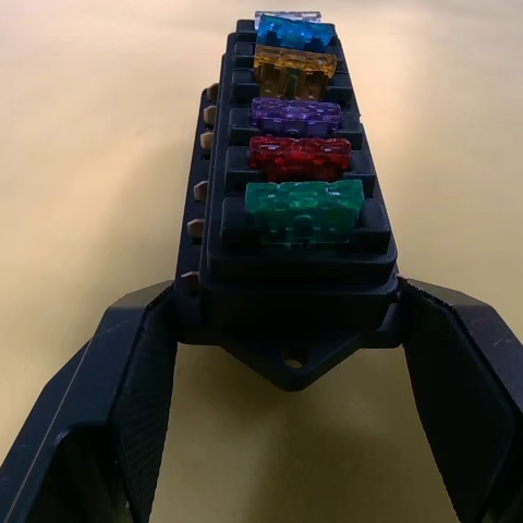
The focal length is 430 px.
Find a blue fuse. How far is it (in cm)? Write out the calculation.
Location: (302, 35)
Edges: (258, 29), (330, 40)
Apparent span = sqrt((330 - 258)^2 + (40 - 29)^2) = 73 px
Actual span ≈ 2.2 cm
Distance from the camera = focal length * actual span / apparent span = 430 * 2.2 / 73 = 13.0 cm
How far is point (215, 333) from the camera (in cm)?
8.8
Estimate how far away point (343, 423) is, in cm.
9.5
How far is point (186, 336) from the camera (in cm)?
8.9
